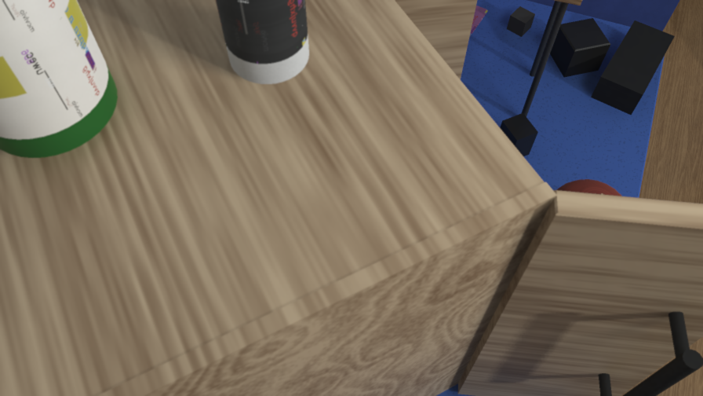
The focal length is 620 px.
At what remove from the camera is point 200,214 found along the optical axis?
0.939 ft

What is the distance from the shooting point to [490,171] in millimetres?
299

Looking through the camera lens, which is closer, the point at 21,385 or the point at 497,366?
the point at 21,385

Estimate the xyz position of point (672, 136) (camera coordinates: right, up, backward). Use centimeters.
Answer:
(94.4, 18.1, -182.8)

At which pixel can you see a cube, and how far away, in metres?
(520, 21), 0.773 metres

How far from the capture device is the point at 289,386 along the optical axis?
1.057 ft

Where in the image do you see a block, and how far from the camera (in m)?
(632, 67), 0.714 m

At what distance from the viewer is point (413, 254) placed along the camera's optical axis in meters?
0.275

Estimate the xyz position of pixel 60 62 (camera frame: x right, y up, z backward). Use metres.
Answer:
(-0.126, 0.059, -0.270)

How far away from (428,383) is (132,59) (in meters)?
0.323

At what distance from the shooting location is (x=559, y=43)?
2.437 feet

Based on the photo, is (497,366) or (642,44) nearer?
(497,366)

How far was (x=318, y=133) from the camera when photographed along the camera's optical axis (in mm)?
311

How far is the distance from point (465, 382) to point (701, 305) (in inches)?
8.58

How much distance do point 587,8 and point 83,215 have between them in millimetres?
827

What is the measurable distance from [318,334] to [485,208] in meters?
0.096

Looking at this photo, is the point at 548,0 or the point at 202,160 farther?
the point at 548,0

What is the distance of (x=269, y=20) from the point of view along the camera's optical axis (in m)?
0.293

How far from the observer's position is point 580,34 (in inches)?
28.61
